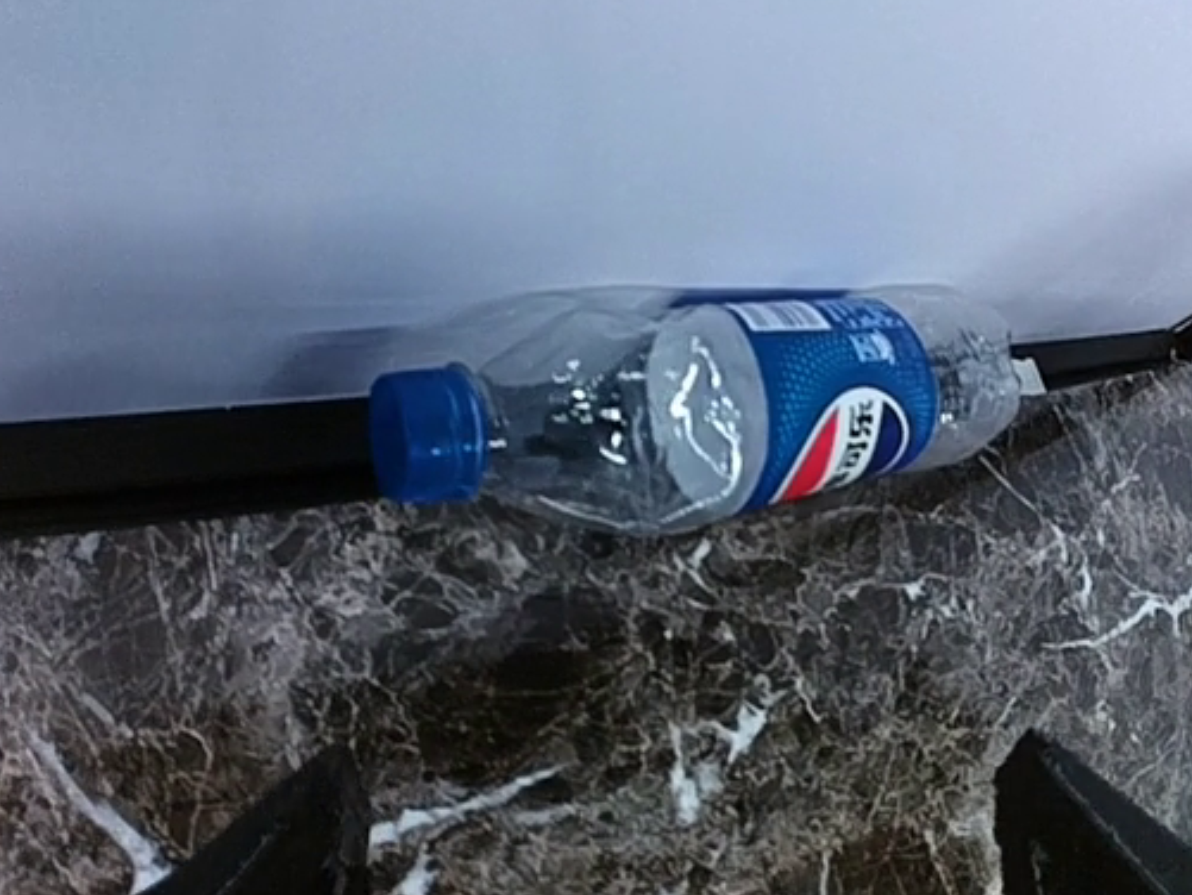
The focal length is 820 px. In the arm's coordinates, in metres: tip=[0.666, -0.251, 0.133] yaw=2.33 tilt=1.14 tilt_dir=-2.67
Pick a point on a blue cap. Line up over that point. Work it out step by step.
Blue cap: at (427, 415)
Spot straight below the gripper: (447, 826)
Error right in the image ≈ -0.028 m
Error up in the image ≈ 0.081 m
Image right, in the arm's axes = (cos(yaw), sin(yaw)) = (cos(2.33), sin(2.33)) = (-0.688, 0.725)
Image up, in the arm's axes = (-sin(yaw), cos(yaw)) = (-0.725, -0.688)
Move = error right · image right + error up · image up = -0.028 · (-0.688, 0.725) + 0.081 · (-0.725, -0.688) = (-0.039, -0.076) m
Goal = tip + move = (0.666, -0.251) + (-0.039, -0.076) = (0.627, -0.327) m
Distance to move = √((-0.039)² + (-0.076)²) = 0.085 m
Lined up before the move (within 0.02 m)? 0.085 ≥ 0.02, so no
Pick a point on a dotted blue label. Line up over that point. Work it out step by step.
Dotted blue label: at (855, 398)
Spot straight below the gripper: (447, 826)
Error right in the image ≈ 0.089 m
Error up in the image ≈ 0.118 m
Image right, in the arm's axes = (cos(yaw), sin(yaw)) = (cos(2.33), sin(2.33)) = (-0.688, 0.725)
Image up, in the arm's axes = (-sin(yaw), cos(yaw)) = (-0.725, -0.688)
Move = error right · image right + error up · image up = 0.089 · (-0.688, 0.725) + 0.118 · (-0.725, -0.688) = (-0.147, -0.017) m
Goal = tip + move = (0.666, -0.251) + (-0.147, -0.017) = (0.519, -0.268) m
Distance to move = √((-0.147)² + (-0.017)²) = 0.148 m
Lined up before the move (within 0.02 m)? 0.148 ≥ 0.02, so no
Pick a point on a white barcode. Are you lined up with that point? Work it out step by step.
White barcode: at (764, 315)
Spot straight below the gripper: (447, 826)
Error right in the image ≈ 0.058 m
Error up in the image ≈ 0.137 m
Image right, in the arm's axes = (cos(yaw), sin(yaw)) = (cos(2.33), sin(2.33)) = (-0.688, 0.725)
Image up, in the arm's axes = (-sin(yaw), cos(yaw)) = (-0.725, -0.688)
Move = error right · image right + error up · image up = 0.058 · (-0.688, 0.725) + 0.137 · (-0.725, -0.688) = (-0.139, -0.052) m
Goal = tip + move = (0.666, -0.251) + (-0.139, -0.052) = (0.527, -0.303) m
Distance to move = √((-0.139)² + (-0.052)²) = 0.148 m
Lined up (within 0.02 m)? 0.148 ≥ 0.02, so no
